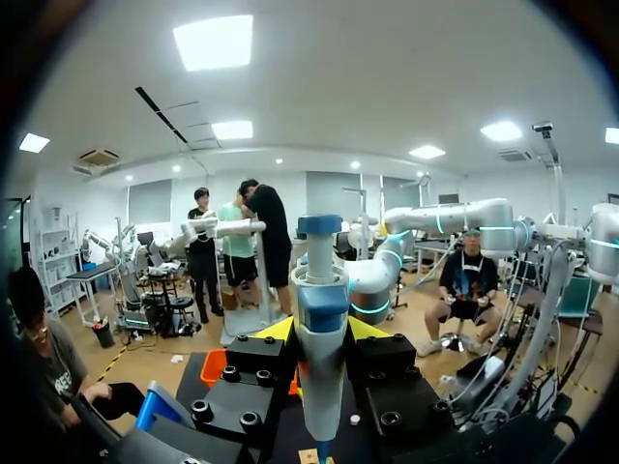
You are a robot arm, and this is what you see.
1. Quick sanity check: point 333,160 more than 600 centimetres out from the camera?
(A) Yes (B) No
(B)
